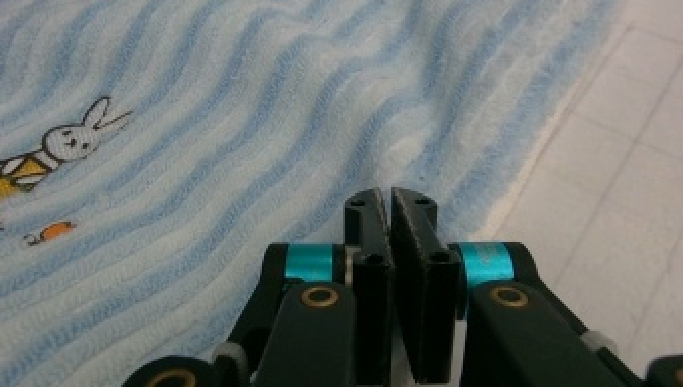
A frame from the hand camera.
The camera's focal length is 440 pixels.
Ranking pixel [472, 49] and pixel [663, 285] by depth, the farther comes out as pixel [472, 49].
The distance from the camera to pixel [198, 57] is 15.7 cm.
In this image, pixel [557, 136] is behind pixel [154, 295] by roughly 3.4 cm.
The distance separating pixel [498, 248] and pixel [154, 295] is roughly 7.4 cm.
Along the optical axis, pixel [188, 214] is offset behind pixel [498, 248] by 3.1 cm.
The vector from pixel [472, 49] to pixel [188, 214] has a length of 10.2 cm.
